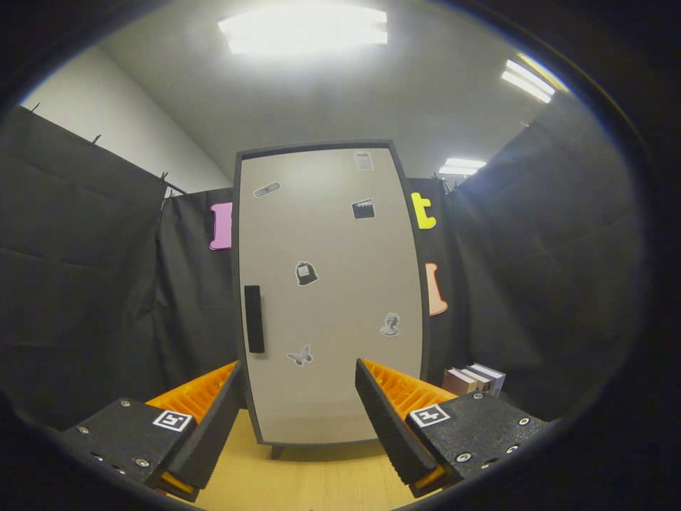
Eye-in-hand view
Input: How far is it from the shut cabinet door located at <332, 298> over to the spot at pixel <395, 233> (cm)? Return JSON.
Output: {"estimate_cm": 17.7}
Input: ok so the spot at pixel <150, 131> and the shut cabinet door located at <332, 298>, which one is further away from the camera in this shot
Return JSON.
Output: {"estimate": "spot at pixel <150, 131>"}
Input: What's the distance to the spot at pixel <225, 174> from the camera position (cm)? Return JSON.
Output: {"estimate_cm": 286.8}
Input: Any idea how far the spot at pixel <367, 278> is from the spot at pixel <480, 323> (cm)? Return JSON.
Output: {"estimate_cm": 93.4}
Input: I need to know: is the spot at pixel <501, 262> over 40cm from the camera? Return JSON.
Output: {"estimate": true}
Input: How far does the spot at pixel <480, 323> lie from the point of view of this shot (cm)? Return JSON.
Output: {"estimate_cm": 96.4}
